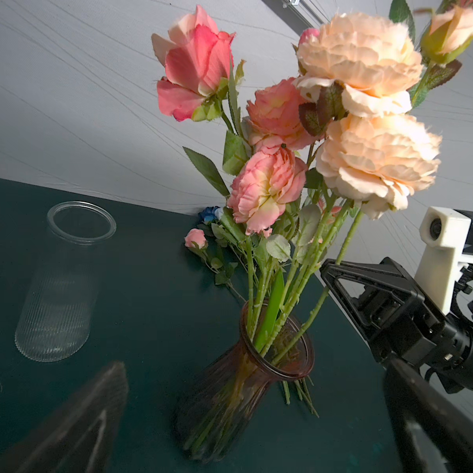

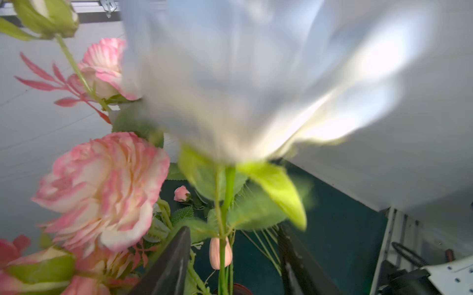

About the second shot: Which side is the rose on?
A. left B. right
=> A
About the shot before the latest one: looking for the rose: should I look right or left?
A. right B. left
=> A
